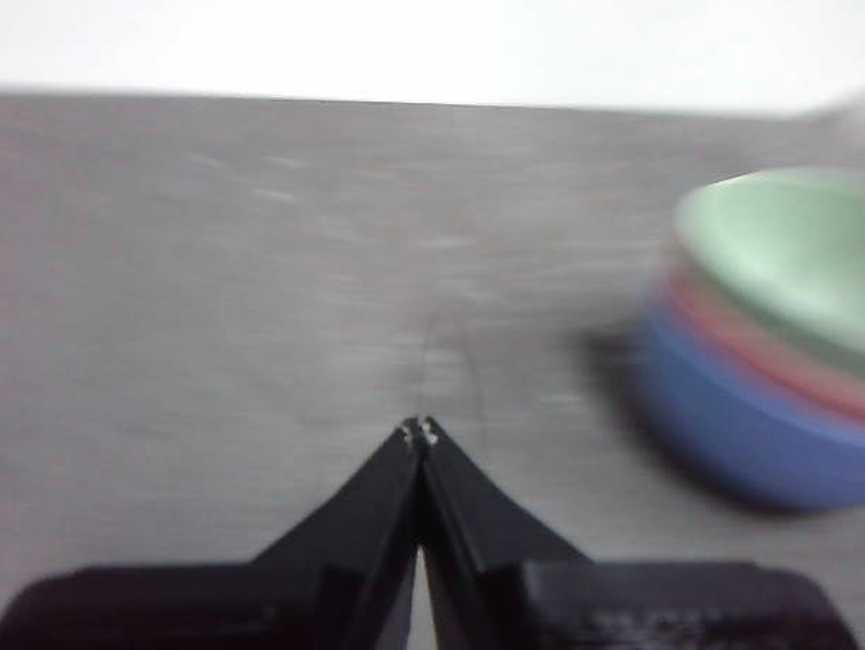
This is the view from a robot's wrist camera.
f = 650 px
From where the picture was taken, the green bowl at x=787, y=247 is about 345 millimeters away.
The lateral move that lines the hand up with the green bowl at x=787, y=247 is 195 millimeters right.
